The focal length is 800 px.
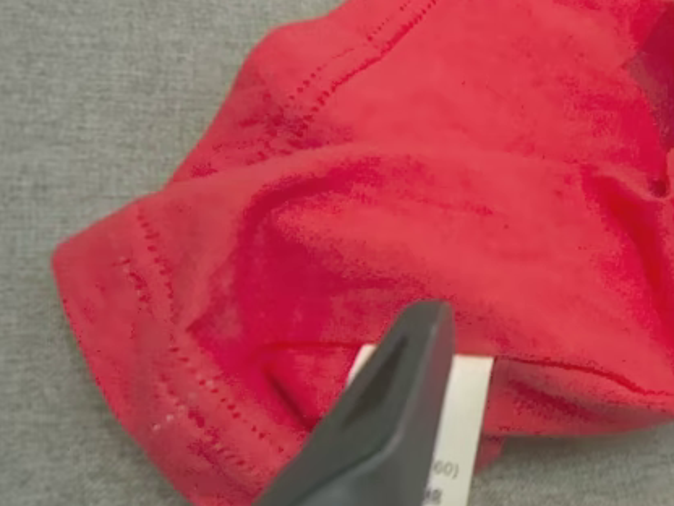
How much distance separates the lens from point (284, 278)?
0.502 feet

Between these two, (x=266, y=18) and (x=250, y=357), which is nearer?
(x=250, y=357)

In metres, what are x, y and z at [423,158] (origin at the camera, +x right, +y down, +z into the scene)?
(0.017, -0.019, 0.163)

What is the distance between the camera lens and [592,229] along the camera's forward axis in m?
0.165

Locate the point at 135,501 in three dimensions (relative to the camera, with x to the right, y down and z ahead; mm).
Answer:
(-34, 43, 151)

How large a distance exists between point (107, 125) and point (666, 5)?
0.516 feet

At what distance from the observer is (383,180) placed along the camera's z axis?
160 mm

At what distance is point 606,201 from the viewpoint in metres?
0.169

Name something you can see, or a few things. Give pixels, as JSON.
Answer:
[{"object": "tag", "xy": [454, 461]}, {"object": "garment", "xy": [590, 161]}]

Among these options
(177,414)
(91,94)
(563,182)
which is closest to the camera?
(177,414)

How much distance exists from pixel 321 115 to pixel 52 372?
71 millimetres

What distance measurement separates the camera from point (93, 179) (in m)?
0.184

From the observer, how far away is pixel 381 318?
15.0cm

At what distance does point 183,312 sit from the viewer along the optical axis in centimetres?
14.9

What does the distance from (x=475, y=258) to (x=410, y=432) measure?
0.233 ft

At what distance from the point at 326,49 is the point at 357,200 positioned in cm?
5.1

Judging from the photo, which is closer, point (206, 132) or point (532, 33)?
point (206, 132)

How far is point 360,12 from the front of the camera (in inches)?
8.28
